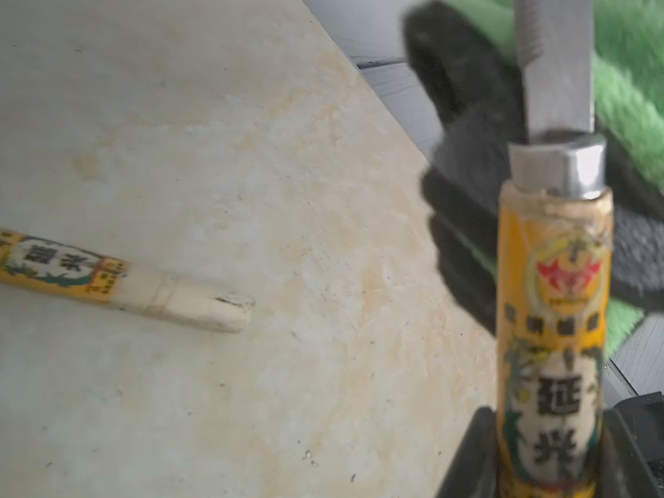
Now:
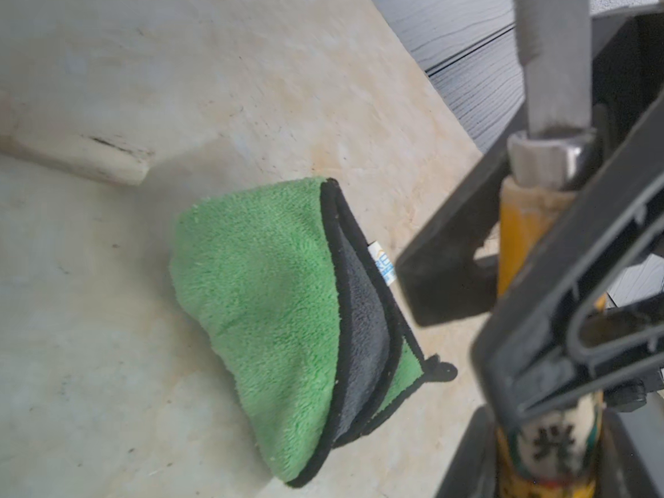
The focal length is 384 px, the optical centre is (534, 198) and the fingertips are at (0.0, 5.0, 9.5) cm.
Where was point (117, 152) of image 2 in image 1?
[231, 307]
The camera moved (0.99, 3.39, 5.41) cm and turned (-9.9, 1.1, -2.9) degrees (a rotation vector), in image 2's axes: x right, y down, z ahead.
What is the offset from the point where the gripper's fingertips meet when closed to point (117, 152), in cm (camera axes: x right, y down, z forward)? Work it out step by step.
Same point in image 1: (231, 307)
Lens distortion: small
Without the rotation = (231, 307) rotated by (9.9, -1.1, 2.9) degrees = (225, 224)
Disparity in x = 225 − 117 = 108 px
Pixels from centre = 225 − 534 = -309 px
Depth = (focal length × move right − pixels from centre × move ahead) / disparity = (384 × 0.99 − (-309) × 5.41) / 108 = (380.16 − (-1671.69)) / 108 = 2051.85 / 108 = 19.0 cm
Right of the camera = (x − centre x) × depth / focal length = (117 − 534) × 19.0 / 384 = -20.6 cm
Down from the camera = (y − centre y) × depth / focal length = (152 − 198) × 19.0 / 384 = -2.3 cm
Offset = (right, down, depth) − fingertips = (-20.6, -2.3, 19.0) − (0.0, 5.0, 9.5) = (-20.6, -7.3, 9.5) cm
Between the fingers? no
